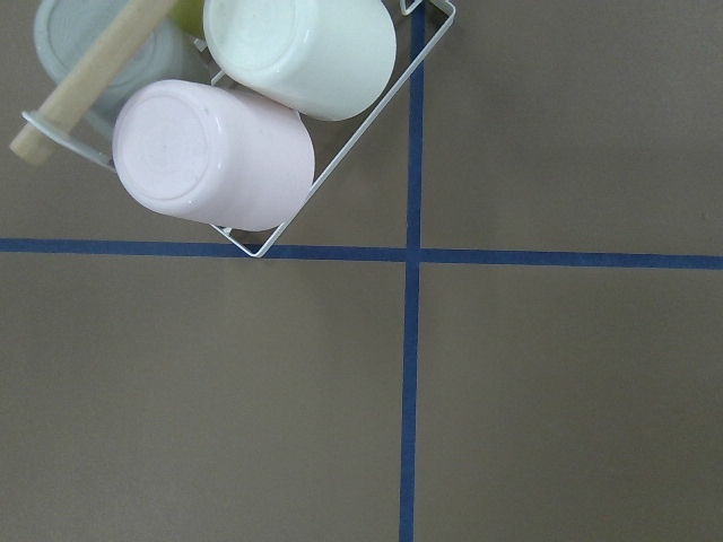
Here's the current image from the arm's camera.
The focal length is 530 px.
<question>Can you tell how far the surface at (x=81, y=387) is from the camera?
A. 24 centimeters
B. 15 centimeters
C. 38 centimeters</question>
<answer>C</answer>
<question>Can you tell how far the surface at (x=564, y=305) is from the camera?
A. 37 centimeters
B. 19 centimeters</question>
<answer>A</answer>
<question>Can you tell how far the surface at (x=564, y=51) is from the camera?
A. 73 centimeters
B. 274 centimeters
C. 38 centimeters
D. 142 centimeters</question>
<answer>C</answer>
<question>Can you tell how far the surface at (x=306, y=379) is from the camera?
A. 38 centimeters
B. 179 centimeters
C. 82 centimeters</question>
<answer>A</answer>
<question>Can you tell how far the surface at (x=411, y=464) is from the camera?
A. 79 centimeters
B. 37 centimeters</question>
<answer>B</answer>
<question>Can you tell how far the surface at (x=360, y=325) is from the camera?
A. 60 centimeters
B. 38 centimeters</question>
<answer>B</answer>
